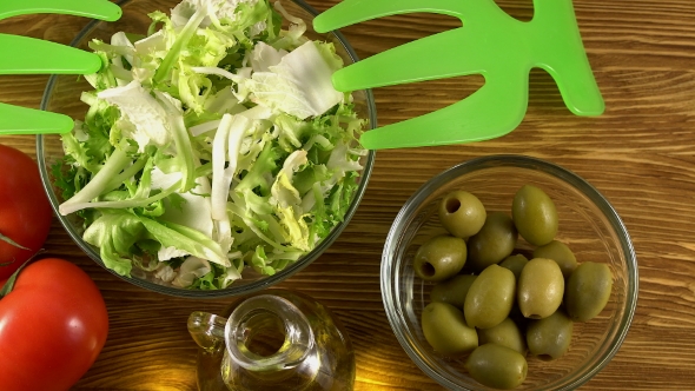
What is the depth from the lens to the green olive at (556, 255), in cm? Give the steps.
Opposite edges: (538, 247), (573, 271)
True size across the view ≈ 2.0 cm
Size in the image = √((573 − 538)² + (271 − 247)²) = 42 px
Focal length ≈ 560 px
Depth = focal length × true size / size in the image = 560 × 2.0 / 42 = 26.7 cm
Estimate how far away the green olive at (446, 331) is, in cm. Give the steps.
Opposite edges: (422, 330), (476, 330)
True size across the view ≈ 2.5 cm
Size in the image = 476 − 422 = 54 px
Depth = focal length × true size / size in the image = 560 × 2.5 / 54 = 25.9 cm
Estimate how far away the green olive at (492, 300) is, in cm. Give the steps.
Opposite edges: (490, 265), (490, 328)
True size across the view ≈ 2.9 cm
Size in the image = 328 − 265 = 63 px
Depth = focal length × true size / size in the image = 560 × 2.9 / 63 = 25.8 cm
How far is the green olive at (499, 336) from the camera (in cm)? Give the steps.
Opposite edges: (477, 331), (524, 342)
True size across the view ≈ 2.3 cm
Size in the image = √((524 − 477)² + (342 − 331)²) = 48 px
Depth = focal length × true size / size in the image = 560 × 2.3 / 48 = 26.8 cm
